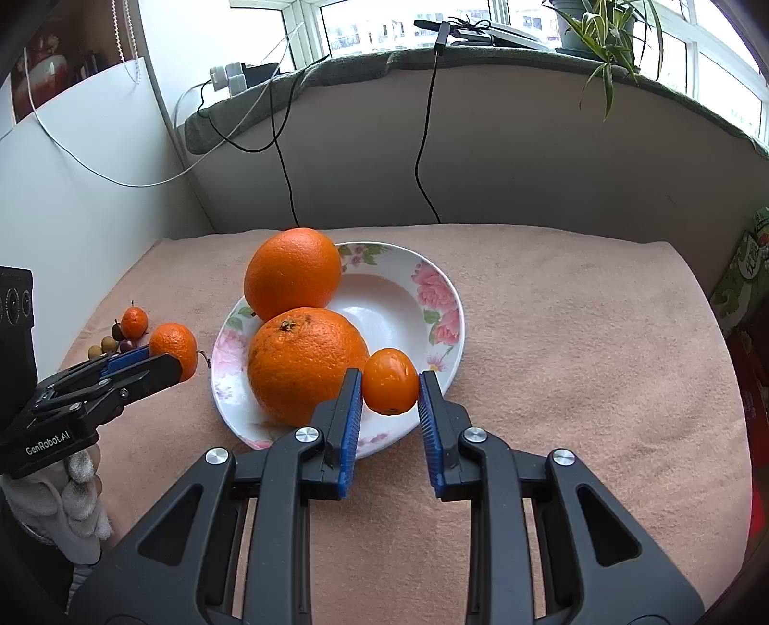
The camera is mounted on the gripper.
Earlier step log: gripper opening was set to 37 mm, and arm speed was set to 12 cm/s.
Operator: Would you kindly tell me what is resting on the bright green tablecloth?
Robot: The cloth on the table is actually a pinkish-beige colour rather than bright green, and a plate and several fruits are resting on it.
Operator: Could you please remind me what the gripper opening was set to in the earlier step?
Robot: The gripper opening was set to 37 mm.
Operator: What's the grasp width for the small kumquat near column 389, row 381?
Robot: I'd put it at 2.2cm.
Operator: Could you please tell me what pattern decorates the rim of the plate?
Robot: The rim is decorated with pink flowers and green leaves.
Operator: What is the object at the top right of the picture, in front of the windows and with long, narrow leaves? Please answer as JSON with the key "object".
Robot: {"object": "potted plant"}
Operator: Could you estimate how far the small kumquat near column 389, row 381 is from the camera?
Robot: It's roughly 10.9cm from the lens.
